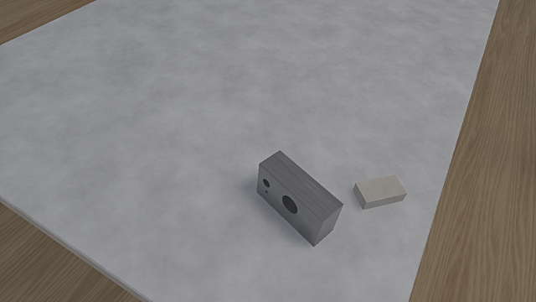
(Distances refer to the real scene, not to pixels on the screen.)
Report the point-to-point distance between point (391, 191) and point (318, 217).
About 146 mm.
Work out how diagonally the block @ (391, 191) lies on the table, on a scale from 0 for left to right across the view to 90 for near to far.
About 17°.
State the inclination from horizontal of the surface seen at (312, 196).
About 0°.
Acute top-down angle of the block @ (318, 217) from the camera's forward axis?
About 47°.
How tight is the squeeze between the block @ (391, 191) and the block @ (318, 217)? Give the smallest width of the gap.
About 57 mm.
